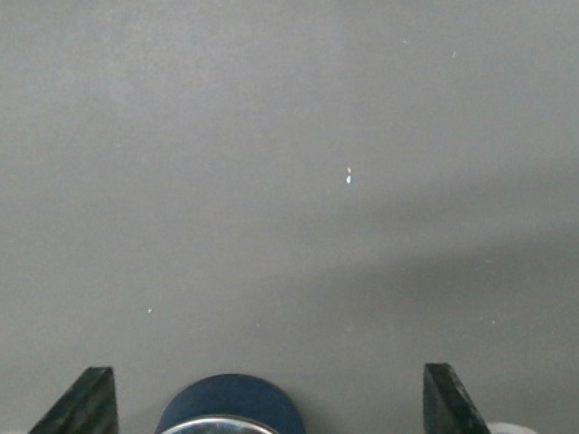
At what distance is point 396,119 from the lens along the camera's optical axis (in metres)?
0.49

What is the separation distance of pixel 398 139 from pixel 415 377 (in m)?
0.25

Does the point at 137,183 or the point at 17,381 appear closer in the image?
the point at 137,183

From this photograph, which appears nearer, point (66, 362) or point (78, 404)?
point (78, 404)

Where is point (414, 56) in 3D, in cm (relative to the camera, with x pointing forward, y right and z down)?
(47.9, 11.5, -14.8)

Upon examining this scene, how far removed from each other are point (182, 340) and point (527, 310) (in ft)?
1.16

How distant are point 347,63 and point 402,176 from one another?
11.9 cm

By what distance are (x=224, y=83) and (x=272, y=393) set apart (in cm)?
31.2

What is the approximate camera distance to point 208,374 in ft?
1.83

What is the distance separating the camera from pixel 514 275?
1.723ft

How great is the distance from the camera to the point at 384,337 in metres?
0.54

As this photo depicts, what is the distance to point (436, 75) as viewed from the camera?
483 mm

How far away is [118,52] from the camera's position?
48.5 centimetres

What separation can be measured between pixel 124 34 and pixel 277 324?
1.031 ft

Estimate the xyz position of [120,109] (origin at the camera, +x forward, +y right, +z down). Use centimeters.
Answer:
(49.6, -15.8, -10.1)

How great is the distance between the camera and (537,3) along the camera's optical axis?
18.35 inches

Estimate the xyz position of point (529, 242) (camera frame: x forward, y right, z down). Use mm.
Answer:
(517, 238, 25)

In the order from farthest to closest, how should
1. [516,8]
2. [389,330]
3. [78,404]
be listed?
[389,330], [516,8], [78,404]

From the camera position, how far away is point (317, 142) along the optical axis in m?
0.50

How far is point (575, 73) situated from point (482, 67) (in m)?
0.09

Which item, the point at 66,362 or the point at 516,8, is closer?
the point at 516,8

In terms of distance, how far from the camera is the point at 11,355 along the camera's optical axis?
556mm

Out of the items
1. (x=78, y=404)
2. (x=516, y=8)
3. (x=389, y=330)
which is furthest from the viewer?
(x=389, y=330)
